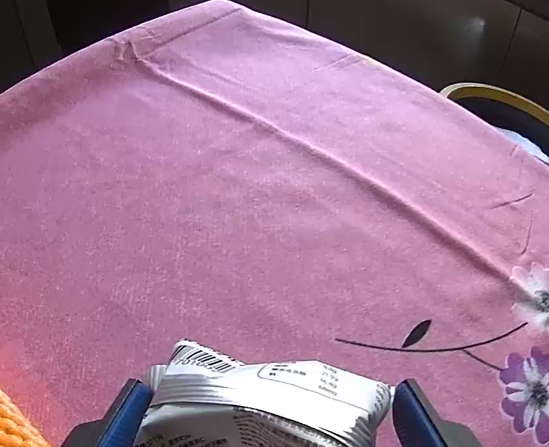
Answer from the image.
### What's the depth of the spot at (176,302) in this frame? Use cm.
17.1

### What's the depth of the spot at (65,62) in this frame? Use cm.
30.1

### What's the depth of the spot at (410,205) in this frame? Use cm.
21.4

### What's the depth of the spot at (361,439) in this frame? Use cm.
7.8

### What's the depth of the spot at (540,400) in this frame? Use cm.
13.9

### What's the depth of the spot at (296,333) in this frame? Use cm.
16.3

